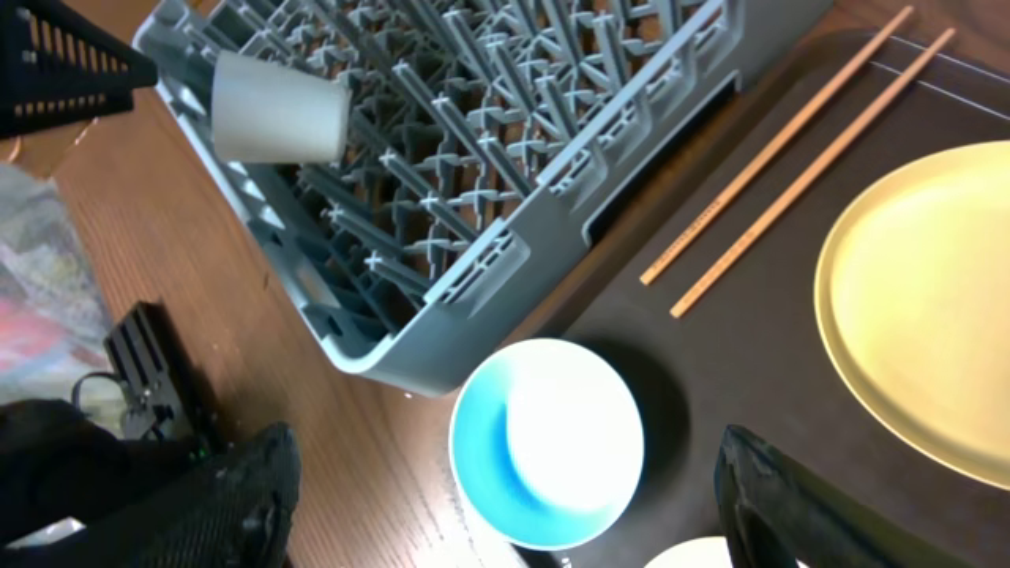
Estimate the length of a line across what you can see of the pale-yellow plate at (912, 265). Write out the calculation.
Real size ≈ 15.7 cm
Edges: (912, 164), (912, 444)
Size in the image = 444 − 164 = 280 px
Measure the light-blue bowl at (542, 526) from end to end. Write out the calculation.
Real size ≈ 11.9 cm
Edges: (475, 370), (620, 515)
Size in the image = √((620 − 475)² + (515 − 370)²) = 205 px
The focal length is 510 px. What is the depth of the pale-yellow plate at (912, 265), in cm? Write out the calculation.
Depth = focal length × real size / size in the image = 510 × 15.7 / 280 = 28.6 cm
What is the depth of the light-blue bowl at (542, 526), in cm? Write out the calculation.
Depth = focal length × real size / size in the image = 510 × 11.9 / 205 = 29.6 cm
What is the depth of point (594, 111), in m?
0.389
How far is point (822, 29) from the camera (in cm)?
35.7
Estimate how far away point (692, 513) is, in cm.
30.2
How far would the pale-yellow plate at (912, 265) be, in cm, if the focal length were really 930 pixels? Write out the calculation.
Depth = focal length × real size / size in the image = 930 × 15.7 / 280 = 52.1 cm
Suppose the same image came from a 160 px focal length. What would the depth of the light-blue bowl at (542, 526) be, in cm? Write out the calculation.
Depth = focal length × real size / size in the image = 160 × 11.9 / 205 = 9.3 cm
